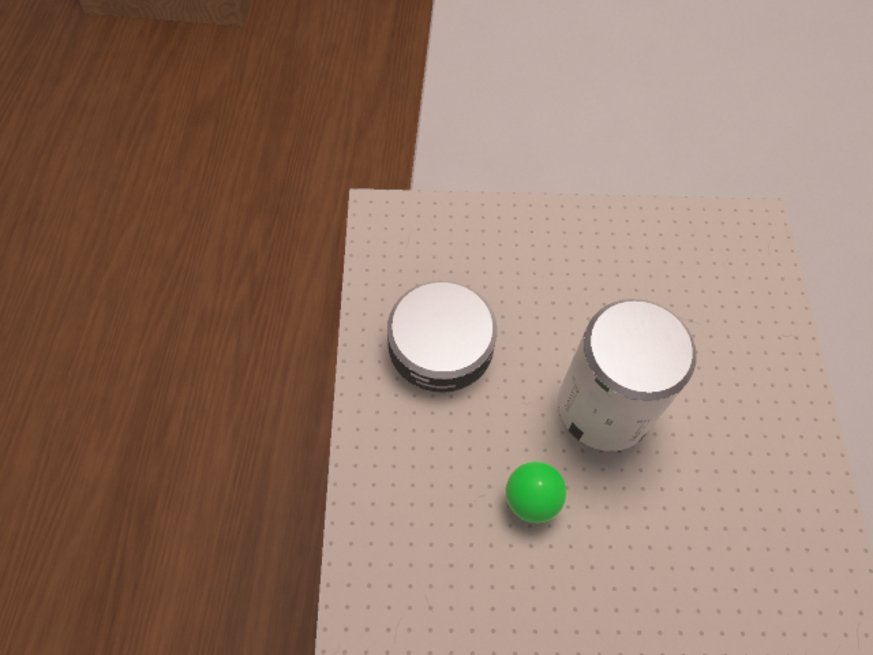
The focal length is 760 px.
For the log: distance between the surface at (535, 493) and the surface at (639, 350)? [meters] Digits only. 0.12
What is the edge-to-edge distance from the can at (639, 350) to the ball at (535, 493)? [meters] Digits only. 0.04
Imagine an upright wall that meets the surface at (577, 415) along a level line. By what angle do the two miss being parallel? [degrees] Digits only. 0
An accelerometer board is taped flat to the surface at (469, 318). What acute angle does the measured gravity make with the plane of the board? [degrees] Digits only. 90
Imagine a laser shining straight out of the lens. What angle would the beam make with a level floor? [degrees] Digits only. 63
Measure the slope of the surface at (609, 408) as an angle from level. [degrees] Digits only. 90
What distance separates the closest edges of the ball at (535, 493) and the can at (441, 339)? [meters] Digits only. 0.08
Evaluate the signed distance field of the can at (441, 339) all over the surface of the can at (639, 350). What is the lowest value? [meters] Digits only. 0.06
